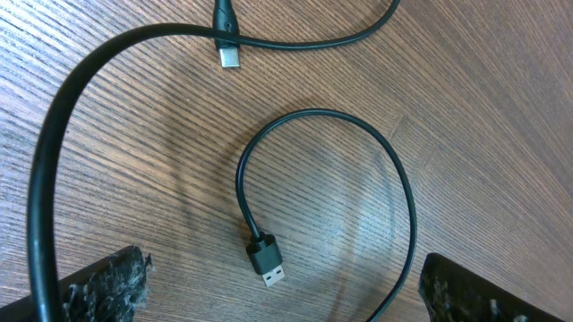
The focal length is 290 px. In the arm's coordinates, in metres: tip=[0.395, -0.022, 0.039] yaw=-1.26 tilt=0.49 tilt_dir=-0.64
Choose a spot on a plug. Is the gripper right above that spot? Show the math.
Plug: at (263, 251)
Where the gripper would land: (244, 215)
Error right in the picture ≈ 0.008 m
Error up in the picture ≈ -0.018 m
Picture right, in the arm's axes = (cos(yaw), sin(yaw)) = (cos(-1.26), sin(-1.26)) = (0.306, -0.952)
Picture up, in the arm's axes = (-sin(yaw), cos(yaw)) = (0.952, 0.306)
Move = error right * picture right + error up * picture up = 0.008 * (0.306, -0.952) + (-0.018) * (0.952, 0.306) = (-0.015, -0.013) m
Target = tip + move = (0.395, -0.022) + (-0.015, -0.013) = (0.380, -0.035) m
Length of the move = sqrt((-0.015)^2 + (-0.013)^2) = 0.01985 m
Lined up (within 0.02 m)? 0.01985 < 0.02, so yes
